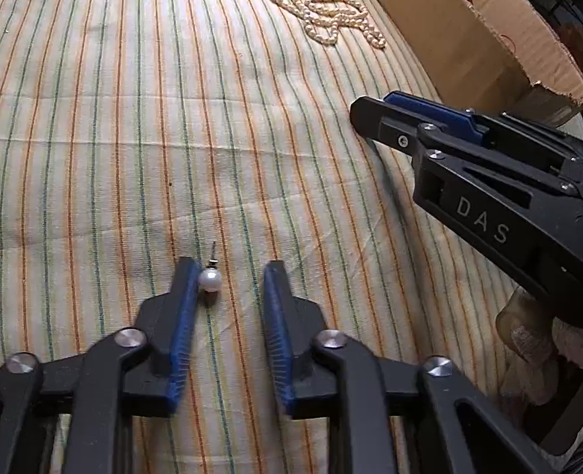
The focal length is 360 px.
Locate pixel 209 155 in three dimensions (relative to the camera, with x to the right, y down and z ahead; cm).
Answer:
(-3.2, -3.2, 13.8)

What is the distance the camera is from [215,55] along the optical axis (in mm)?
155

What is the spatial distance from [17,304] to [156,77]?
111 mm

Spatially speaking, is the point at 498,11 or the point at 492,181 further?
the point at 498,11

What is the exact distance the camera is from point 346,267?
0.479 ft

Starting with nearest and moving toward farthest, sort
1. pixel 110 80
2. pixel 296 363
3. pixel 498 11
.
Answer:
1. pixel 296 363
2. pixel 110 80
3. pixel 498 11

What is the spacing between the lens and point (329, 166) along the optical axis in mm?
158

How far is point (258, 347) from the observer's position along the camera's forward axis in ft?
0.408

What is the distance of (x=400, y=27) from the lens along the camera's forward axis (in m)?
0.220

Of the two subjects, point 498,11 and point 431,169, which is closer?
point 431,169

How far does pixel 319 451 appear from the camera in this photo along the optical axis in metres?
0.121

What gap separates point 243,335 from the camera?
0.405 ft

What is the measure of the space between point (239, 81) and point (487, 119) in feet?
0.407

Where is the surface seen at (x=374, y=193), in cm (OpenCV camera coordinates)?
(3.9, -1.9, 16.3)

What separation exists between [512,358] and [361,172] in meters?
0.141

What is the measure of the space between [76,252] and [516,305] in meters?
0.178

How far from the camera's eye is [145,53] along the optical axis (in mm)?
141

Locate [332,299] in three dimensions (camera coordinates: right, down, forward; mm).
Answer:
(16, 25, 140)

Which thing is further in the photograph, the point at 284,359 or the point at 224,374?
the point at 224,374

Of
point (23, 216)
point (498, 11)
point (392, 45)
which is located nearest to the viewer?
point (23, 216)

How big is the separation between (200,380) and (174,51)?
143mm

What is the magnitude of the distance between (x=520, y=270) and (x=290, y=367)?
6.9cm

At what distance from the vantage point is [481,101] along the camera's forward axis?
18.1 cm
